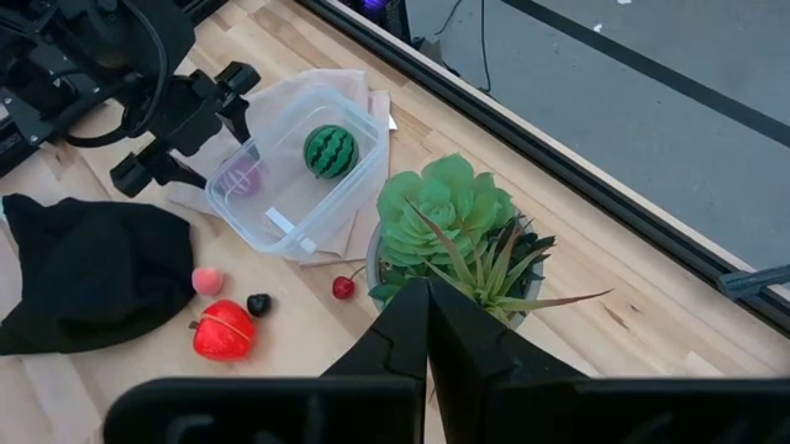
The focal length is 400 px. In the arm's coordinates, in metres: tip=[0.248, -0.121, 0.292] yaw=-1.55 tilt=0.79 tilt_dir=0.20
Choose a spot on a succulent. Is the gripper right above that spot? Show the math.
Succulent: at (451, 216)
Going straight down, the gripper lands at: (461, 374)
Error right in the picture ≈ 0.003 m
Error up in the picture ≈ 0.092 m
Picture right, in the arm's axes = (cos(yaw), sin(yaw)) = (cos(-1.55), sin(-1.55)) = (0.021, -1.000)
Picture up, in the arm's axes = (-sin(yaw), cos(yaw)) = (1.000, 0.021)
Move = error right * picture right + error up * picture up = 0.003 * (0.021, -1.000) + 0.092 * (1.000, 0.021) = (0.092, -0.001) m
Goal = tip + move = (0.248, -0.121) + (0.092, -0.001) = (0.340, -0.122) m
Length of the move = sqrt(0.092^2 + (-0.001)^2) = 0.092 m
Lined up (within 0.02 m)? 0.092 >= 0.02, so no
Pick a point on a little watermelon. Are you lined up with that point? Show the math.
Little watermelon: at (328, 149)
Going straight down, the gripper lands at: (461, 374)
Error right in the picture ≈ -0.124 m
Error up in the picture ≈ 0.223 m
Picture right, in the arm's axes = (cos(yaw), sin(yaw)) = (cos(-1.55), sin(-1.55)) = (0.021, -1.000)
Picture up, in the arm's axes = (-sin(yaw), cos(yaw)) = (1.000, 0.021)
Move = error right * picture right + error up * picture up = -0.124 * (0.021, -1.000) + 0.223 * (1.000, 0.021) = (0.220, 0.129) m
Goal = tip + move = (0.248, -0.121) + (0.220, 0.129) = (0.468, 0.008) m
Length of the move = sqrt(0.220^2 + 0.129^2) = 0.255 m
Lined up (within 0.02 m)? 0.255 >= 0.02, so no
